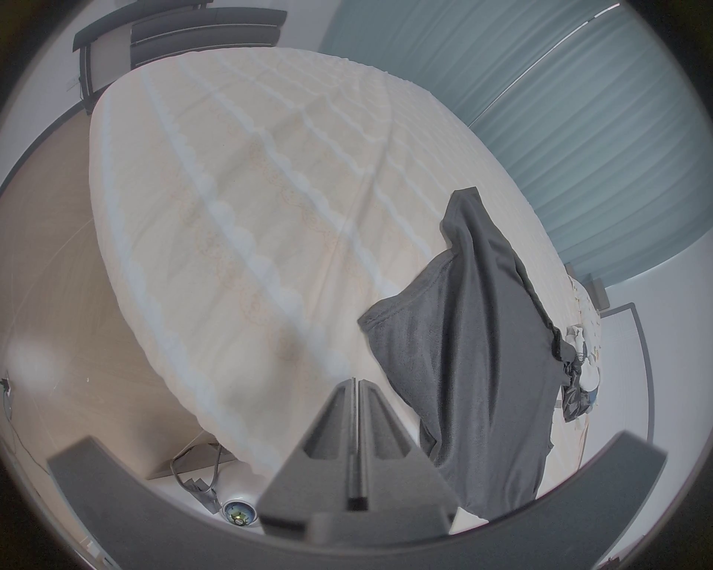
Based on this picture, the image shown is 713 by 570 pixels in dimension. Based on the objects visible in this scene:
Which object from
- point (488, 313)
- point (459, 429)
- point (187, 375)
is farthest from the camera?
point (488, 313)

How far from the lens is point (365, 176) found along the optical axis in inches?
7.52

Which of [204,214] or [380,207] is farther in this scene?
[380,207]

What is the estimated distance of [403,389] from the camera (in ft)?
0.420

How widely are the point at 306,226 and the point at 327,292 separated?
0.055m

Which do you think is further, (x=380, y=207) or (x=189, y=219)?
(x=380, y=207)

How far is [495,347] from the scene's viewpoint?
19.4cm

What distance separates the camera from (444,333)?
0.165 m

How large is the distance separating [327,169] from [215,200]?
108 mm

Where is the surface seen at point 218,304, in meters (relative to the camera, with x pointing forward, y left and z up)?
(0.101, 0.083, -0.012)

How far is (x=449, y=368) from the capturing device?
149mm

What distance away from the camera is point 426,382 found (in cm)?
13.0

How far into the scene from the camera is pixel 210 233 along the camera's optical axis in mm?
110

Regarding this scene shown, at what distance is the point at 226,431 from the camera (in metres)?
0.083

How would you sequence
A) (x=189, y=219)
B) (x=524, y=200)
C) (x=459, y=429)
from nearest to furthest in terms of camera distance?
(x=189, y=219), (x=459, y=429), (x=524, y=200)

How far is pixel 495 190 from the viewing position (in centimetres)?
46.3

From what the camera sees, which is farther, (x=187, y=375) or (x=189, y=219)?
(x=189, y=219)

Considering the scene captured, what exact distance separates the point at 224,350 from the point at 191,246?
7.1 cm

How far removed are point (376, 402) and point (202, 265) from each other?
0.126 meters

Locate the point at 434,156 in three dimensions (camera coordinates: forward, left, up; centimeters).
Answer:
(31.6, -15.2, 25.1)

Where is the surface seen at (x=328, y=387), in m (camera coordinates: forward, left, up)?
(0.113, 0.018, -0.065)

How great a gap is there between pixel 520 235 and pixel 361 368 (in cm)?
57.9

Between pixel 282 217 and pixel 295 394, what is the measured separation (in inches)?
4.86
